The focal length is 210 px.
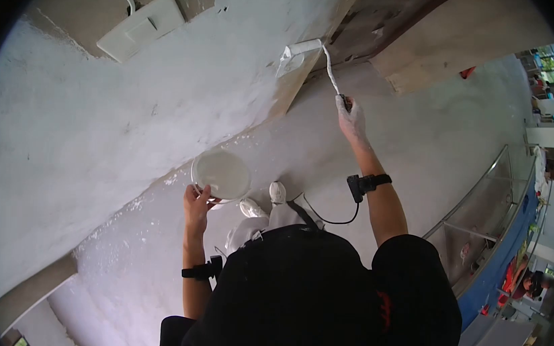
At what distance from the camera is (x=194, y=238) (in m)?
0.428

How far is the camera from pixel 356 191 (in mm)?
482

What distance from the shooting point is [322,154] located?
1.512 m

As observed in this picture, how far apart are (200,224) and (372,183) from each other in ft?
1.333

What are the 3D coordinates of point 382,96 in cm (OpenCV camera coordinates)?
(90.3, -69.1, 154.6)

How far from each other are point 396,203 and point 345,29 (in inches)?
37.31

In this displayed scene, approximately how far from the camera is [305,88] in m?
1.532

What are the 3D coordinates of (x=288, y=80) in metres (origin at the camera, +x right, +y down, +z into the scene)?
(0.044, -0.371, 0.765)

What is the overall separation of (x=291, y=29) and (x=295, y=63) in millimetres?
221

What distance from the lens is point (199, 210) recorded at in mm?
454

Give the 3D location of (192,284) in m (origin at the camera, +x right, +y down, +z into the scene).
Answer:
(-0.190, 0.241, 0.379)

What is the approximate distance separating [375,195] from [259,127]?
3.746ft

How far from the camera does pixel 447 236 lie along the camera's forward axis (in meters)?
1.647

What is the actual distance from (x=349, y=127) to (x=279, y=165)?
1.020m

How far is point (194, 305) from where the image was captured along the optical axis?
357mm

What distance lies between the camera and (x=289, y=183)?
1464 mm

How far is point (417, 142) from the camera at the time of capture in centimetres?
149.2
